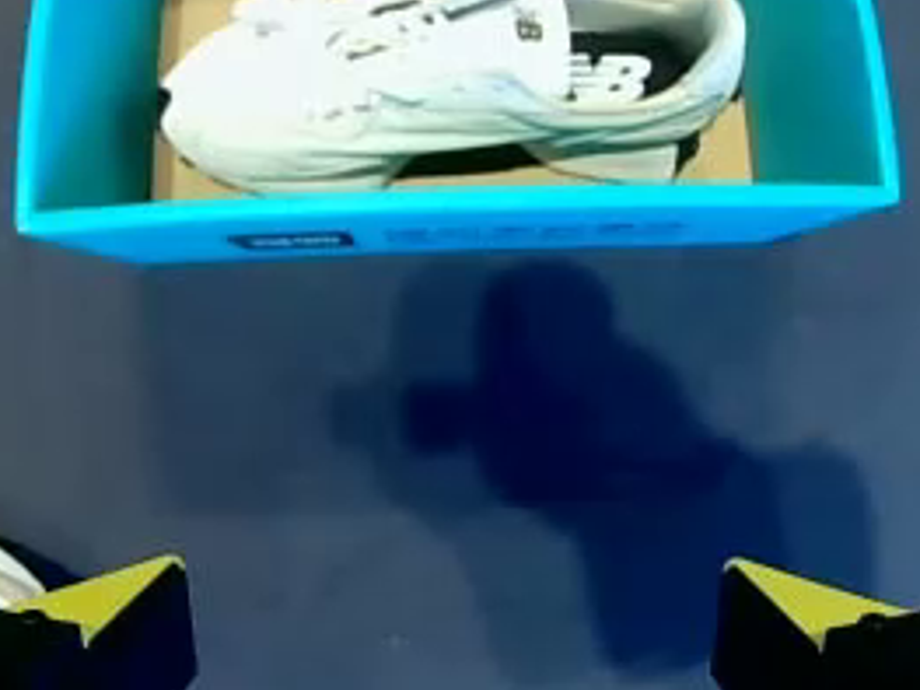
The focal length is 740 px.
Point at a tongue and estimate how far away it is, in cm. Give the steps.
Pixel: (522, 36)
Edge pixels: (449, 43), (568, 43)
Size in pixels = 568 − 449 = 119 px
True size ≈ 5.1 cm
Depth = focal length × true size ÷ size in pixels = 740 × 5.1 ÷ 119 = 31.7 cm
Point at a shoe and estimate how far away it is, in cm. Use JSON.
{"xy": [320, 92], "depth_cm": 31.9}
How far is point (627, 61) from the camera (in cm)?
35.9
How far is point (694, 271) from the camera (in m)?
0.412
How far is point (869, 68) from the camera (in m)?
0.280
